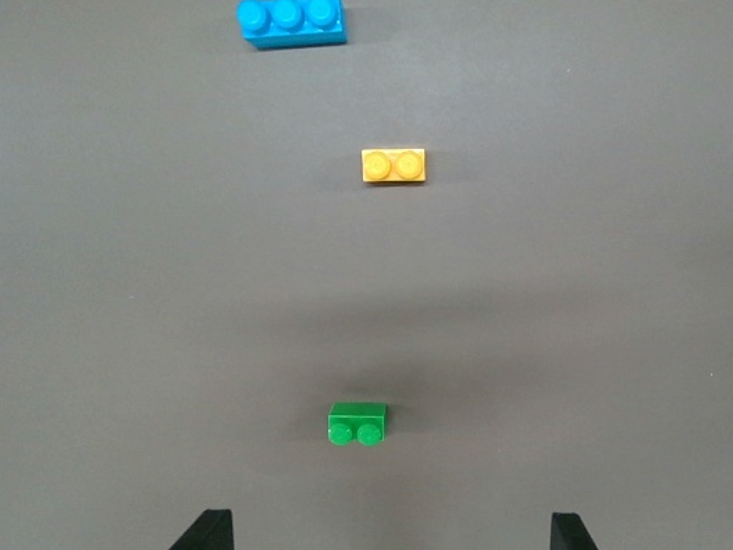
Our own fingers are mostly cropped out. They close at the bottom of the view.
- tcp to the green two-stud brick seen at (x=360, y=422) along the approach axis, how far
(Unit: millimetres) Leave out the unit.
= 432
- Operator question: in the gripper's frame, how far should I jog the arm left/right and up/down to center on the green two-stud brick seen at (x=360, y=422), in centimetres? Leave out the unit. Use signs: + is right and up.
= (-6.6, -9.0)
